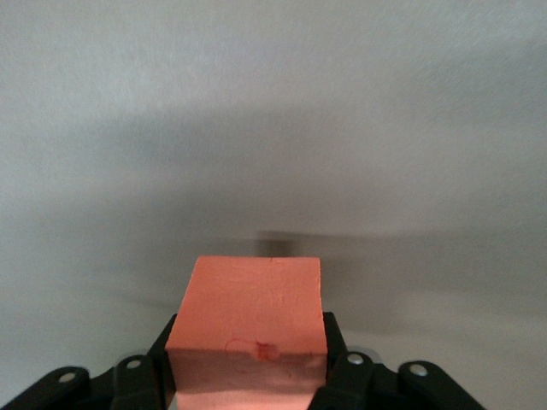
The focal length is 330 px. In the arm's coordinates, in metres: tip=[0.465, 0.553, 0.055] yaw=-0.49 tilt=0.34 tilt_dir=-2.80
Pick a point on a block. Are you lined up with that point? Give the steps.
Block: pixel (247, 312)
Going straight down, the gripper lands at: (253, 326)
Offset right in the image: about 0.004 m
Offset up in the image: about 0.025 m
Image right, in the arm's axes = (cos(yaw), sin(yaw)) = (cos(-0.49), sin(-0.49)) = (0.882, -0.471)
Image up, in the arm's axes = (-sin(yaw), cos(yaw)) = (0.471, 0.882)
Move = offset right * image right + offset up * image up = 0.004 * (0.882, -0.471) + 0.025 * (0.471, 0.882) = (0.015, 0.020) m
Target = tip + move = (0.465, 0.553) + (0.015, 0.020) = (0.480, 0.573) m
Length of the move = sqrt(0.015^2 + 0.020^2) = 0.025 m
Lined up (within 0.02 m)? 0.025 >= 0.02, so no
